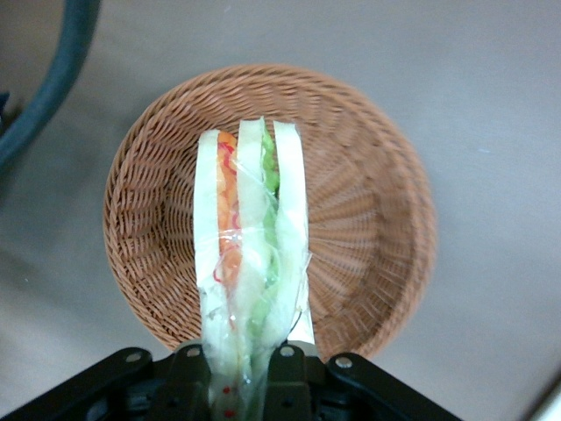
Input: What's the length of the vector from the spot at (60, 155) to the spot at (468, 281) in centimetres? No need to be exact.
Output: 44
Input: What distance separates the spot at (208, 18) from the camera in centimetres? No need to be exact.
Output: 31
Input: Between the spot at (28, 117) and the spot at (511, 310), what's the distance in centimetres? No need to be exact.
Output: 53
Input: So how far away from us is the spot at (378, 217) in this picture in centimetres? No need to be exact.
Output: 32
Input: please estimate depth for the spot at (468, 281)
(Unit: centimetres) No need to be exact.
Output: 34
